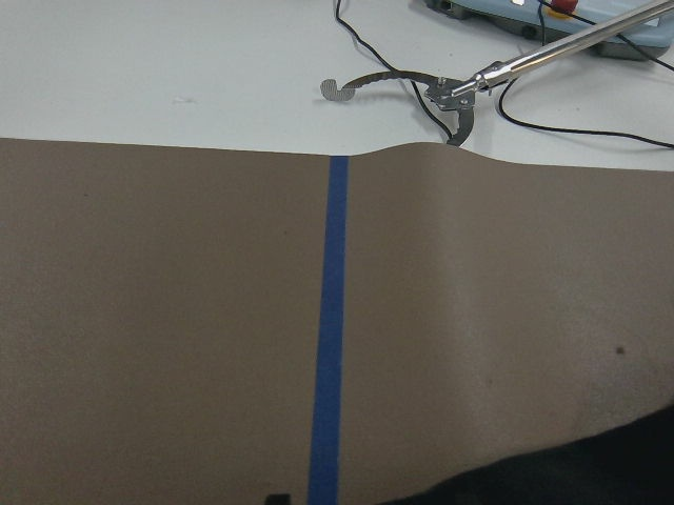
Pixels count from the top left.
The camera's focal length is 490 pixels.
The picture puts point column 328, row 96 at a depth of 488 millimeters.
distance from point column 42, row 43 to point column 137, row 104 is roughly 177 millimeters
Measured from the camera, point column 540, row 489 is 166 millimeters away.
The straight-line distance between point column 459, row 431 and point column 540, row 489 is 32 millimeters.
